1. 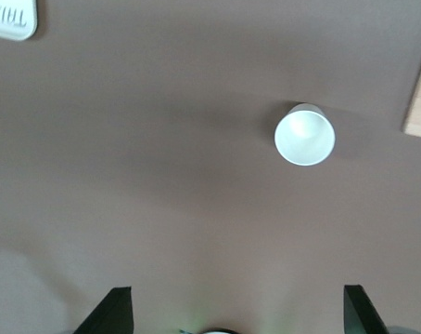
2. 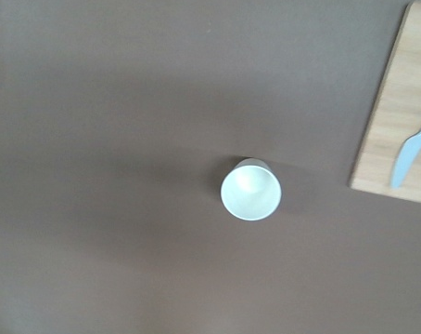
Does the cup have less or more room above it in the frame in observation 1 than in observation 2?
less
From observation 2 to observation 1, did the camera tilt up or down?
down
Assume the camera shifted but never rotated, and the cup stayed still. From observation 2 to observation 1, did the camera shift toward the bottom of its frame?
yes
